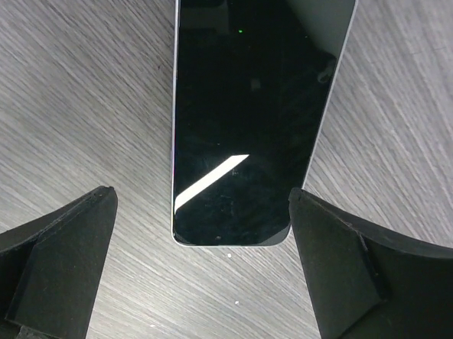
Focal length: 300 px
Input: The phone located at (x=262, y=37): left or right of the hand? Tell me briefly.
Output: I'd say right.
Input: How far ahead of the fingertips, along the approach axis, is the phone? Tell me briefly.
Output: The phone: 37 millimeters.
